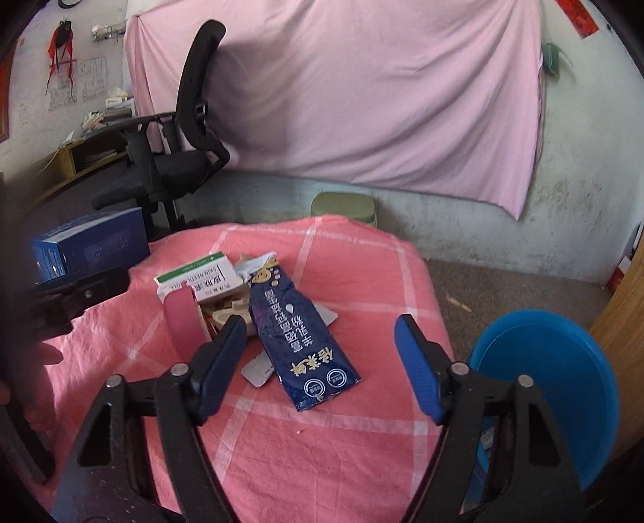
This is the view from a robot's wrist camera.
point-to-point distance the dark blue pouch near (x=302, y=338)–the black office chair near (x=177, y=161) - 875 millimeters
the dark blue pouch depth from viewpoint - 149 millimeters
required jaw opening for the dark blue pouch - 42 millimeters
distance from the silver blister strip near (x=258, y=368) to the pink cup near (x=183, y=318) - 59 millimeters
farthest of the black office chair and the silver blister strip - the black office chair
the pink cup distance to camera - 129 millimeters
